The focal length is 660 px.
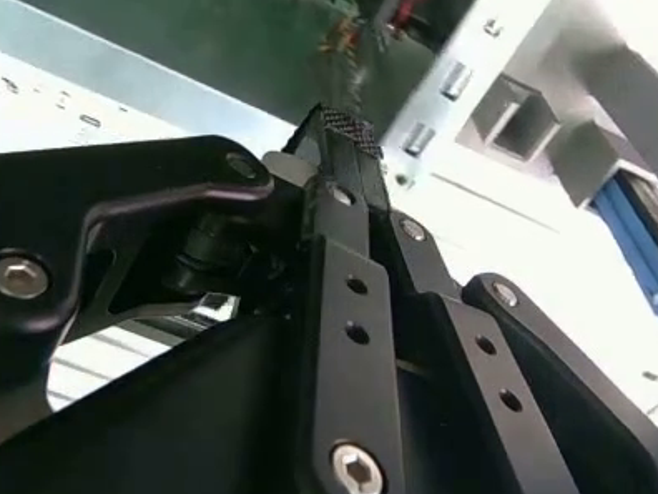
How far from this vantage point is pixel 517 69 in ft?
1.187

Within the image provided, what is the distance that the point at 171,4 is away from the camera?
0.797 ft

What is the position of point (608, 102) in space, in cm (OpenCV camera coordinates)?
(14.9, -7.7, 35.2)

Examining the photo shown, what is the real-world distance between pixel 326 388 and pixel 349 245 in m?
0.041

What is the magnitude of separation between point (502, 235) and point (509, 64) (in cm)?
12.2

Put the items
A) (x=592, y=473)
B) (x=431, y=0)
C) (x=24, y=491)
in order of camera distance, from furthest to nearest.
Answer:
(x=431, y=0) → (x=592, y=473) → (x=24, y=491)

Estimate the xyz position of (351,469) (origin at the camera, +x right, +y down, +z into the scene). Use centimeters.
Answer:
(0.2, 2.2, 6.9)

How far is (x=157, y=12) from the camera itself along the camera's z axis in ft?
0.759

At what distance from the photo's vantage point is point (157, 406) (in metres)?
0.073

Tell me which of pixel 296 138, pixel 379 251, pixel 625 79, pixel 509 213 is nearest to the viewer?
pixel 379 251

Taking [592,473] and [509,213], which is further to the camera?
[509,213]

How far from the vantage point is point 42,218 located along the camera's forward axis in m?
0.080

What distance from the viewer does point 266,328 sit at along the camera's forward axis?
0.304 feet

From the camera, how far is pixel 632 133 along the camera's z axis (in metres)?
0.325

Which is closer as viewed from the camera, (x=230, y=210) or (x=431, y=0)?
(x=230, y=210)

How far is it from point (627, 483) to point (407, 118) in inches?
4.93

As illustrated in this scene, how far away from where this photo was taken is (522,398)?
9.2 centimetres

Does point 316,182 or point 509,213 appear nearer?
point 316,182

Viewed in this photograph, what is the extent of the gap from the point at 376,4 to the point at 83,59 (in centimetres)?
9.6

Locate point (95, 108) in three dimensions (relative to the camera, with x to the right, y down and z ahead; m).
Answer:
(-0.077, -0.045, 0.210)

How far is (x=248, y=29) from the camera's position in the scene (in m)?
0.261

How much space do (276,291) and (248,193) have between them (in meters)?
0.017
